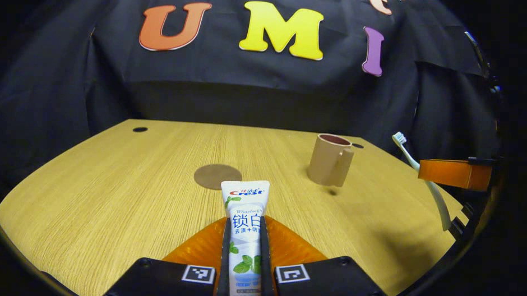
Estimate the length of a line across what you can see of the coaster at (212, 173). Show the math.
Actual size ≈ 8.2 cm
Edge pixels: (194, 177), (241, 177)
Size in pixels = 241 - 194 = 47 px
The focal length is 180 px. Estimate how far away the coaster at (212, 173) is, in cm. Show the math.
Distance from the camera = focal length * actual size / size in pixels = 180 * 8.2 / 47 = 31.4 cm
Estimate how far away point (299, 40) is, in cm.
57.4
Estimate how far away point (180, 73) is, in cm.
56.7
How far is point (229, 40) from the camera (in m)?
0.554
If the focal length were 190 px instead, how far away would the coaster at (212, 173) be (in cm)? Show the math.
Distance from the camera = focal length * actual size / size in pixels = 190 * 8.2 / 47 = 33.1 cm
